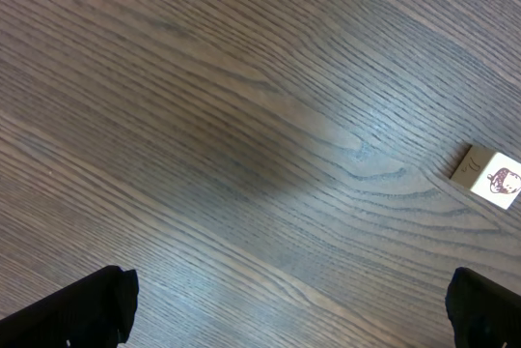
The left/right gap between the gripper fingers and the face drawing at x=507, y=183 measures 6.0 inches right.
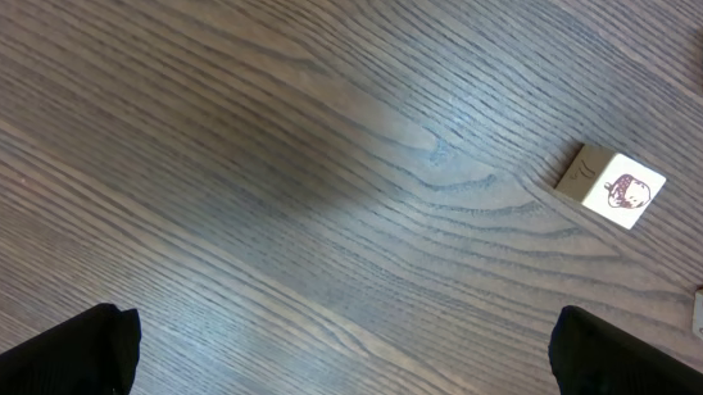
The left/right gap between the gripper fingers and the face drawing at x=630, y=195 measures 6.0 inches right.
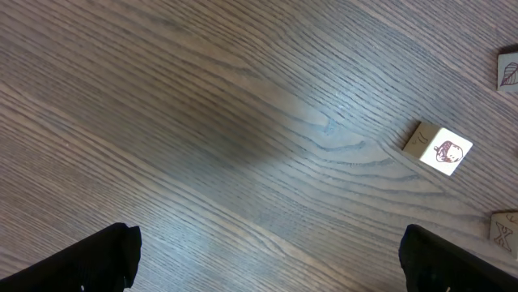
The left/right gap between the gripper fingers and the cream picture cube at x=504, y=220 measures 8.9 inches right.
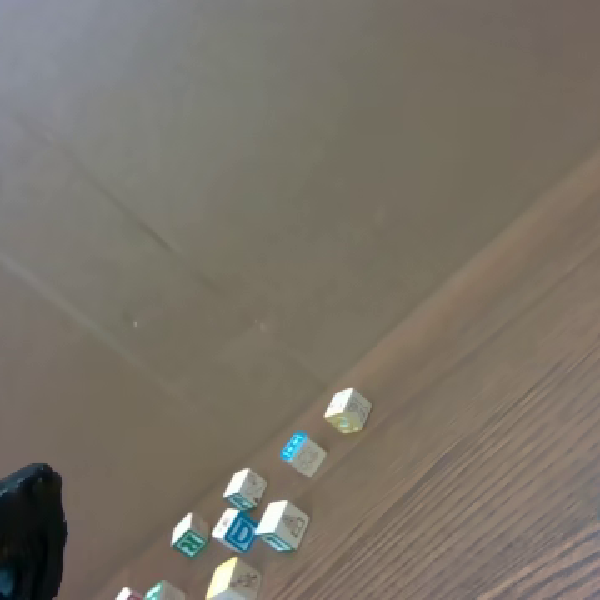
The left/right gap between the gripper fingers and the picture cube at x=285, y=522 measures 2.1 inches left.
